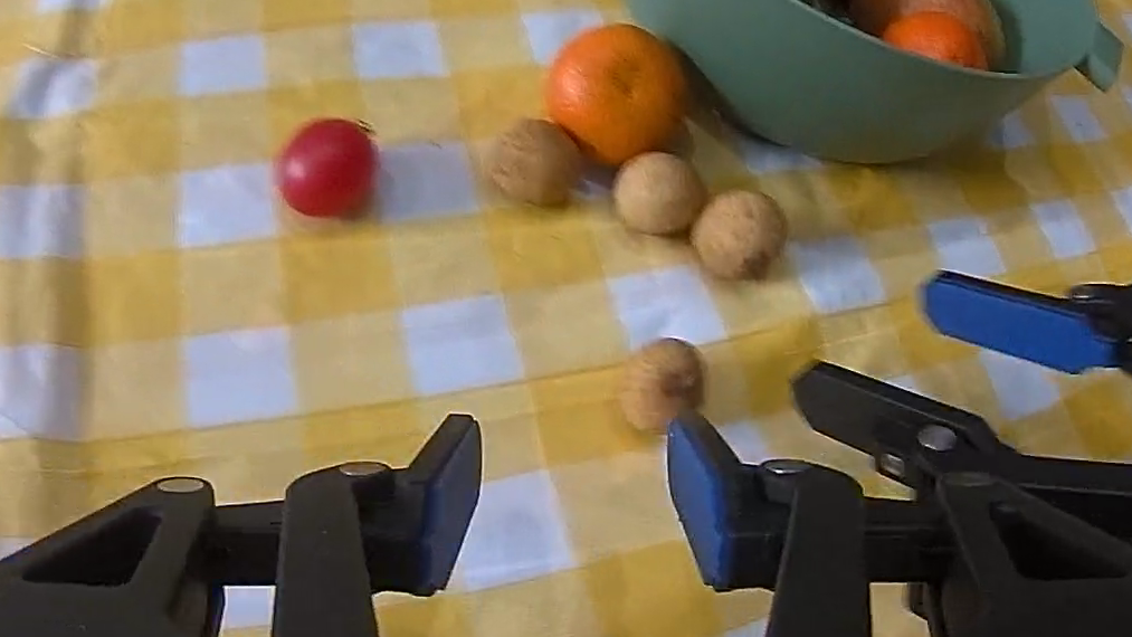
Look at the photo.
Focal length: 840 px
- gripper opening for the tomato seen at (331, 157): 1.2 inches
